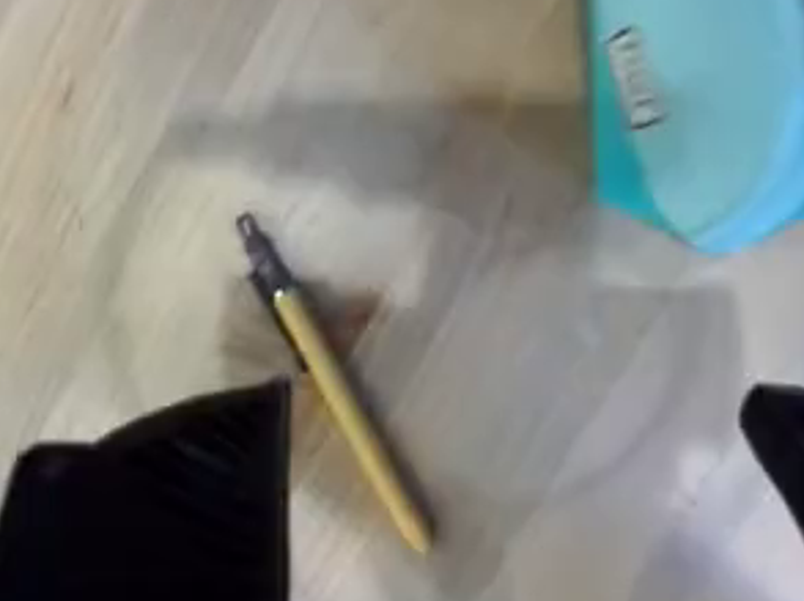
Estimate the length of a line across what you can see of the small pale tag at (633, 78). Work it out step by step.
True size ≈ 3.4 cm
Edges: (619, 31), (648, 128)
Size in the image = √((648 − 619)² + (128 − 31)²) = 101 px
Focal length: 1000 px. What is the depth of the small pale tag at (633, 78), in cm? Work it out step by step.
Depth = focal length × true size ÷ size in the image = 1000 × 3.4 ÷ 101 = 33.7 cm
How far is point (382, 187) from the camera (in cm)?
38.2
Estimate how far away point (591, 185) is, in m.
0.373
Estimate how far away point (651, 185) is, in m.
0.340
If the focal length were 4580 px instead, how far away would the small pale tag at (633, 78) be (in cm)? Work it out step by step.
Depth = focal length × true size ÷ size in the image = 4580 × 3.4 ÷ 101 = 154.2 cm
